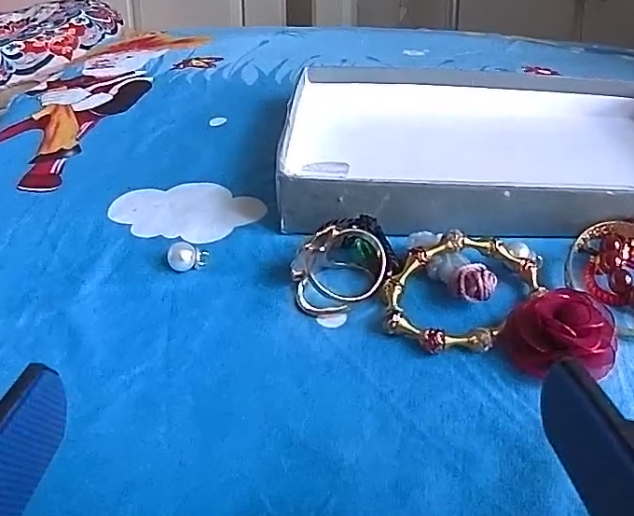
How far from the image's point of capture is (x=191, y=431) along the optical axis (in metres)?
0.199

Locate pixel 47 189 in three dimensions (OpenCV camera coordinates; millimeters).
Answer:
(-172, -41, 338)

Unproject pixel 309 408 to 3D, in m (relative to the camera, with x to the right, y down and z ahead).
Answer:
(-0.003, 0.055, 0.208)

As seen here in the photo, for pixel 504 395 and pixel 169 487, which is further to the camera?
pixel 504 395

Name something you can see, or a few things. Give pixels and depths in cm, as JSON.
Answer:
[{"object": "loose pearl", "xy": [182, 258], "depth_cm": 26.8}]

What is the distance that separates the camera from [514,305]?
249 mm

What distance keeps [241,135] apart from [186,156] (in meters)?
0.045

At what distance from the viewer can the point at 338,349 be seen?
0.763 feet

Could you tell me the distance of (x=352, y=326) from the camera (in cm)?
24.3

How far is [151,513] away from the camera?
17.0 cm

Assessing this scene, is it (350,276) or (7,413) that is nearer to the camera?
(7,413)

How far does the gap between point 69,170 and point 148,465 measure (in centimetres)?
24.3

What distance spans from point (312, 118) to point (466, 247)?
17.2 centimetres

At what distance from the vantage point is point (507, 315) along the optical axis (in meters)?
0.244

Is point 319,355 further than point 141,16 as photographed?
No

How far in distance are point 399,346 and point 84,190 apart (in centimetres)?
22.1

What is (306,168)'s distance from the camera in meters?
0.346

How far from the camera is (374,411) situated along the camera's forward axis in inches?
8.10
